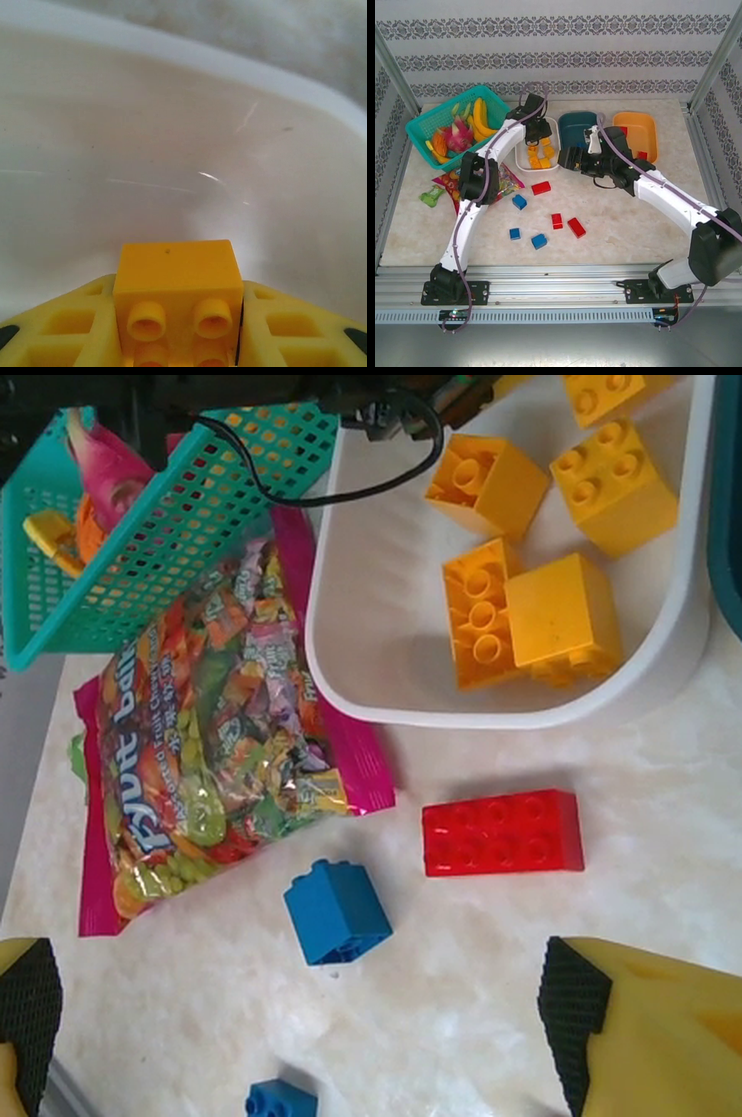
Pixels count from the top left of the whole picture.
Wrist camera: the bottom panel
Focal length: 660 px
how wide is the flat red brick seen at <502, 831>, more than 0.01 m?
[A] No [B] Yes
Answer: [B] Yes
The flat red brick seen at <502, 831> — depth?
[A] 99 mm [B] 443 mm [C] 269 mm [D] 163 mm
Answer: [C] 269 mm
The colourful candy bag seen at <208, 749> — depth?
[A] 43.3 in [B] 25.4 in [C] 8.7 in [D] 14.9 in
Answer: [D] 14.9 in
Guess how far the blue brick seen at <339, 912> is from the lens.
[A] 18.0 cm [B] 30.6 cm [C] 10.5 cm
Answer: [B] 30.6 cm
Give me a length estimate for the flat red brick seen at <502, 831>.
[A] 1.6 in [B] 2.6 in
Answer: [B] 2.6 in
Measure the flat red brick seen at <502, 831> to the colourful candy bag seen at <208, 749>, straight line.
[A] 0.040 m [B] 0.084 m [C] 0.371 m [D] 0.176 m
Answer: [D] 0.176 m
